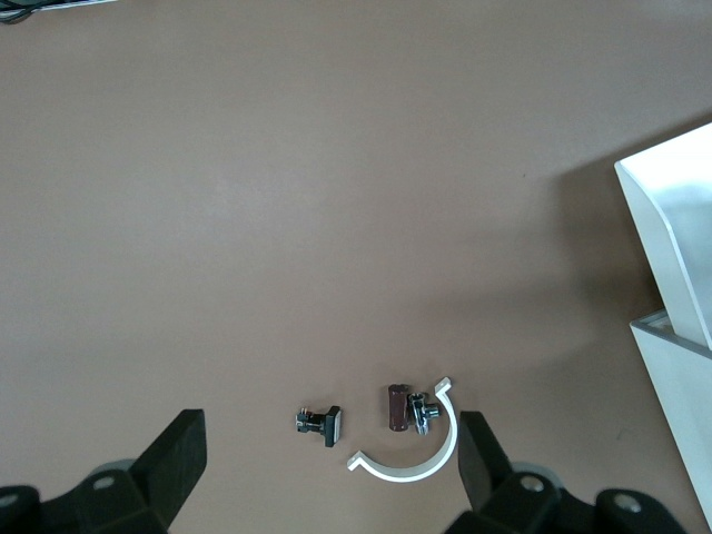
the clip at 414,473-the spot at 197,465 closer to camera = spot at 197,465
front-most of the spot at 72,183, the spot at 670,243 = spot at 670,243
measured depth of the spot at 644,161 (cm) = 50.6
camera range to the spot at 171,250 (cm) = 62.9
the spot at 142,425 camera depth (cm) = 66.8
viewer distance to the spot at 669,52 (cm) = 56.3
